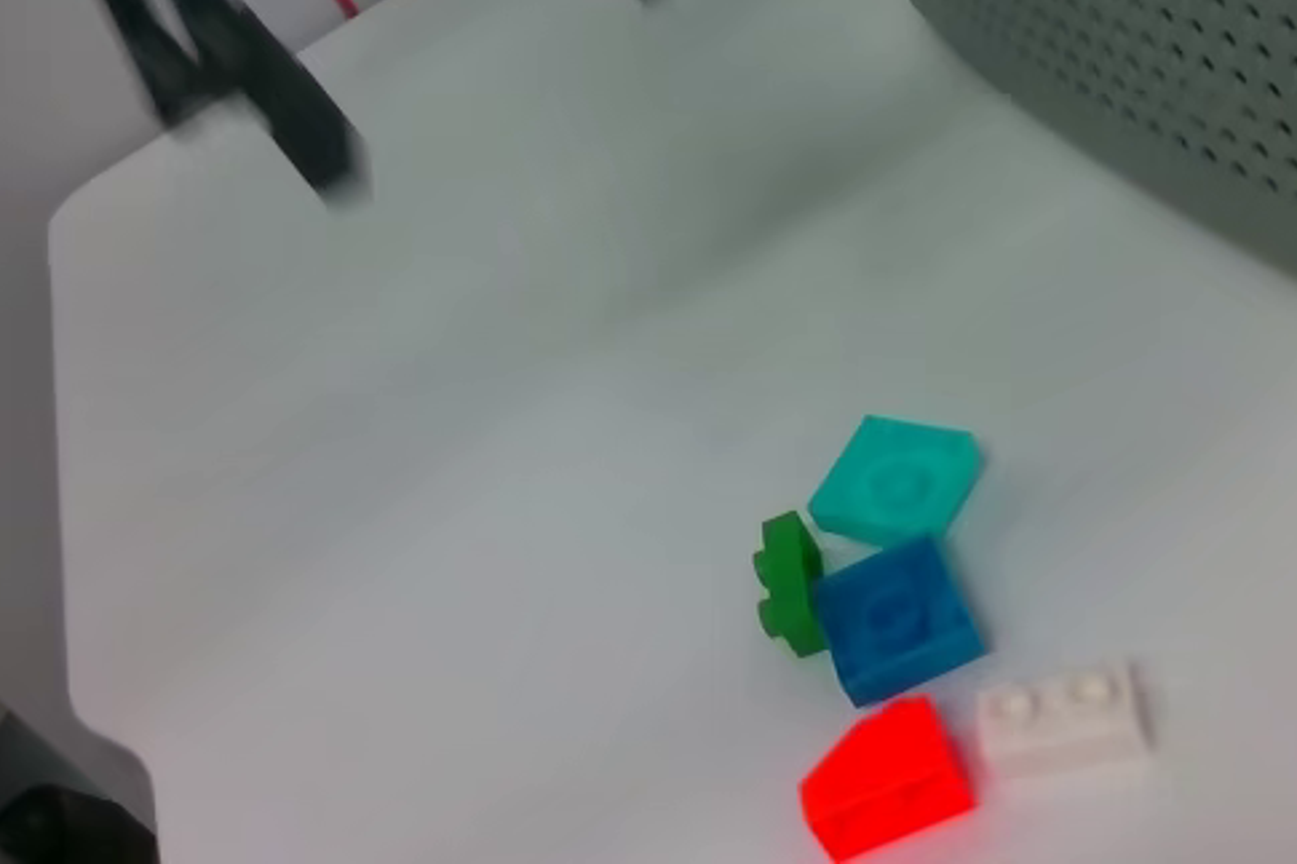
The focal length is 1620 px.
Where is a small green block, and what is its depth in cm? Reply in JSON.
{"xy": [790, 563], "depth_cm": 38.3}
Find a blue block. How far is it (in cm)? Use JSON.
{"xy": [891, 611], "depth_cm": 36.3}
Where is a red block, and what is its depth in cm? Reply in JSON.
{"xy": [891, 782], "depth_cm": 32.5}
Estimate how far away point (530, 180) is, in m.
0.613
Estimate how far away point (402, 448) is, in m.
0.518
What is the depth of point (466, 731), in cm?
41.1
